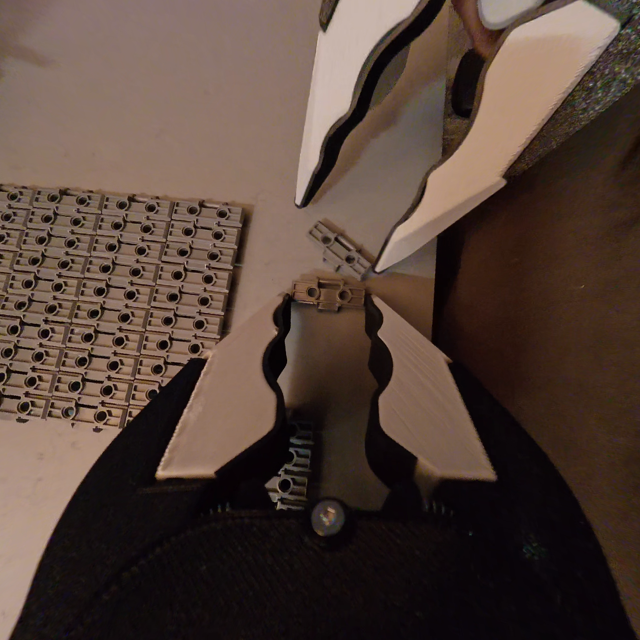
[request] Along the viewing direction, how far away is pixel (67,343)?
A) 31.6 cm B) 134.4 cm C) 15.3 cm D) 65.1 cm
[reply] C) 15.3 cm
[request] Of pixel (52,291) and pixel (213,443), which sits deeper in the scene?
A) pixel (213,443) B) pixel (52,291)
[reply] B) pixel (52,291)
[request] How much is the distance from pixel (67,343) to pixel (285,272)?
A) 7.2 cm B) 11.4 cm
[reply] B) 11.4 cm
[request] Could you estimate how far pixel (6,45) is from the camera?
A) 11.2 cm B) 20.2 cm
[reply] B) 20.2 cm
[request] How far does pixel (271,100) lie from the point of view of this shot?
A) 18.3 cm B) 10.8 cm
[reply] A) 18.3 cm
